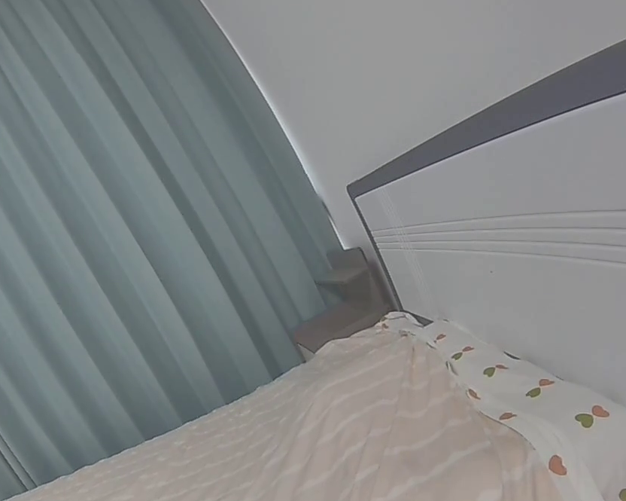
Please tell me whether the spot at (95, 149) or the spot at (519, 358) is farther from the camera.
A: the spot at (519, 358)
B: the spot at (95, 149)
B
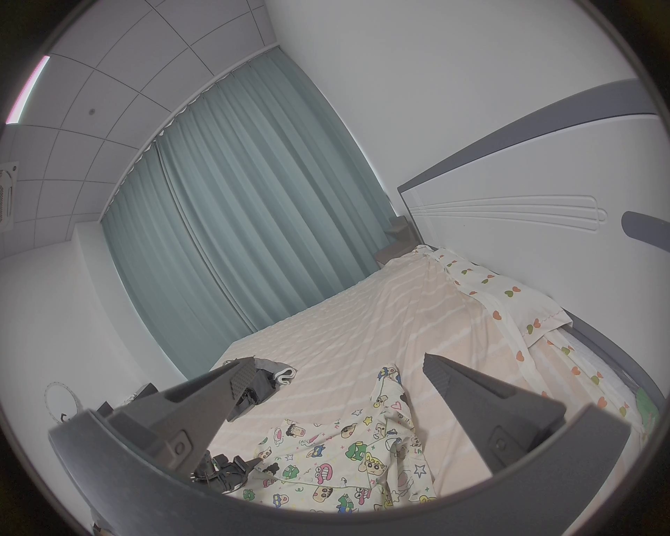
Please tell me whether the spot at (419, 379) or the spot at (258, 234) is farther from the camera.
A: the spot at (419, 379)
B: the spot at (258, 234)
B
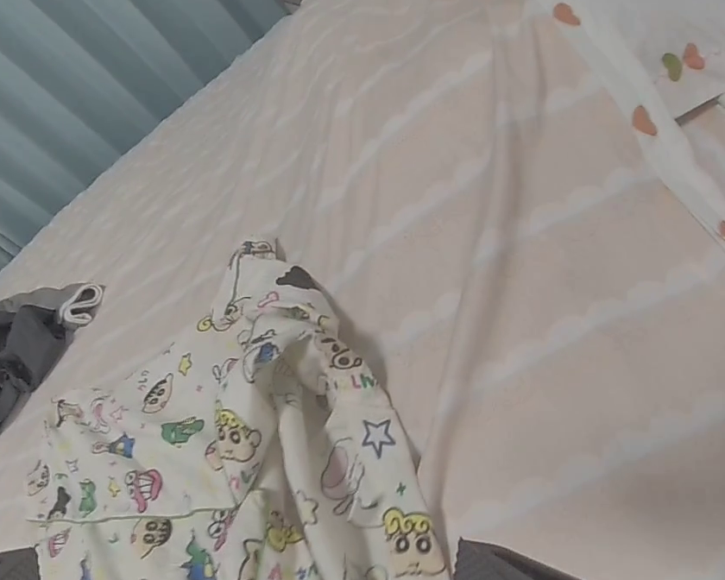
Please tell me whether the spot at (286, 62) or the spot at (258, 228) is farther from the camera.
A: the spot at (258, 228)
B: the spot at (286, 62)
B
